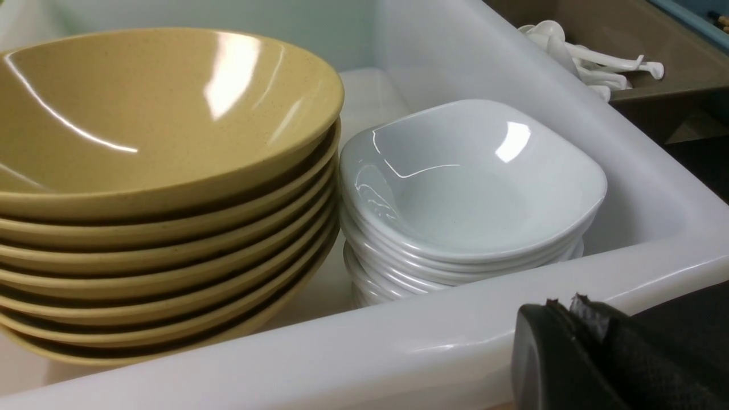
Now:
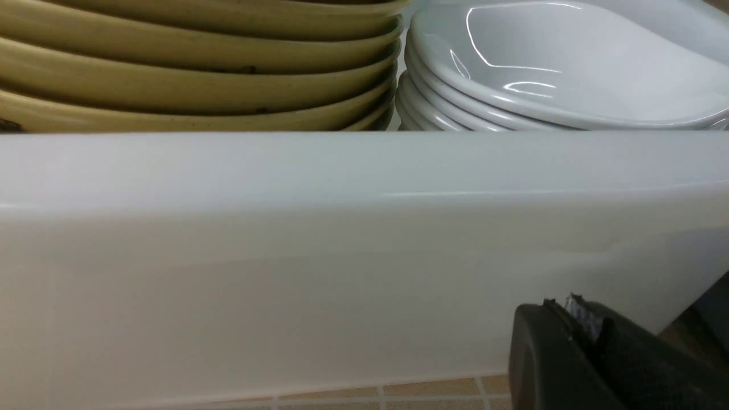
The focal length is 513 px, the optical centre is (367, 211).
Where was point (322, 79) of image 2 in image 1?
[277, 234]
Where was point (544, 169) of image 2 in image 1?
[439, 331]
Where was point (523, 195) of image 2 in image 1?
[425, 359]
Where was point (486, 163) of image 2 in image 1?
[397, 335]
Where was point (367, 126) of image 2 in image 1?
[322, 250]
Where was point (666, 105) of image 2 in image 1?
[554, 197]
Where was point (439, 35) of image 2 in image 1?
[367, 157]
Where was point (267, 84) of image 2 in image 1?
[235, 257]
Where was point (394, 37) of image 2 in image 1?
[330, 178]
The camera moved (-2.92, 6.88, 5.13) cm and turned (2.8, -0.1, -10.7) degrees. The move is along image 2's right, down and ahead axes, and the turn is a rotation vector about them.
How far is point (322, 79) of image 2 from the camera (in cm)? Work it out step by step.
Match in image 1: (277, 234)
Lens distortion: small
With the camera's turn undone = (277, 234) rotated by (-2.8, 0.1, 10.7) degrees = (273, 242)
Disparity in y = 242 - 79 = 163 px
Pixels from centre = 242 - 211 = 31 px
Depth = (focal length * move down - pixels from centre * move ahead) / disparity = (513 * 6.88 - 31 * 5.13) / 163 = (3529.44 - 159.03) / 163 = 3370.41 / 163 = 20.7 cm
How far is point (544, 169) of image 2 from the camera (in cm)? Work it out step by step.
Match in image 1: (439, 331)
Lens distortion: small
With the camera's turn undone = (439, 331) rotated by (-2.8, 0.1, 10.7) degrees = (415, 369)
Disparity in y = 369 - 169 = 200 px
Pixels from centre = 369 - 211 = 158 px
Depth = (focal length * move down - pixels from centre * move ahead) / disparity = (513 * 6.88 - 158 * 5.13) / 200 = (3529.44 - 810.54) / 200 = 2718.9 / 200 = 13.6 cm
